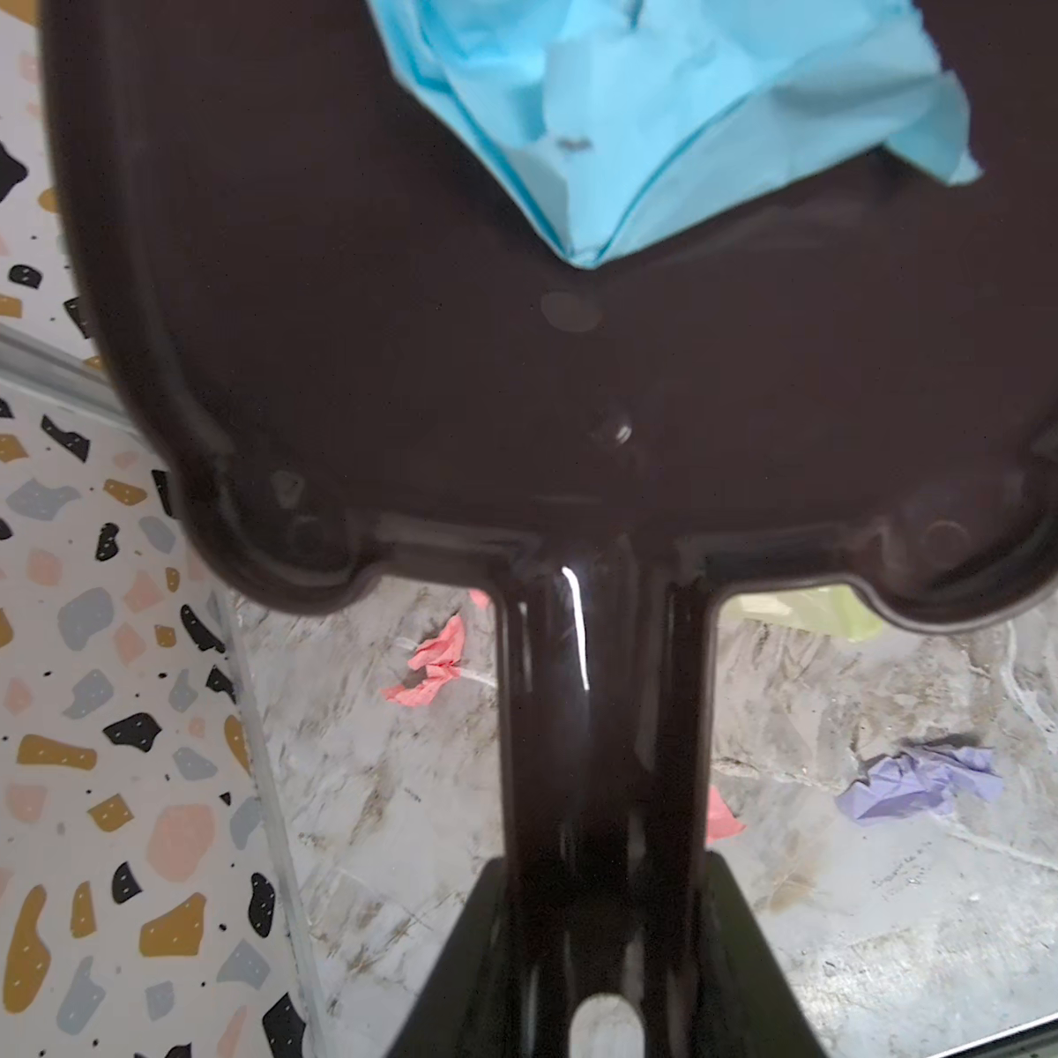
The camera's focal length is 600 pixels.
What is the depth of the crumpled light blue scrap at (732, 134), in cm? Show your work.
True size ≈ 6.2 cm
Endpoints: (455, 134), (969, 134)
Size in the image = 969 − 455 = 514 px
Distance from the camera = focal length × true size ÷ size in the image = 600 × 6.2 ÷ 514 = 7.2 cm
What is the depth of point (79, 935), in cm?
40.7
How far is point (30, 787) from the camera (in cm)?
42.0
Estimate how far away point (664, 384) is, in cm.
8.0
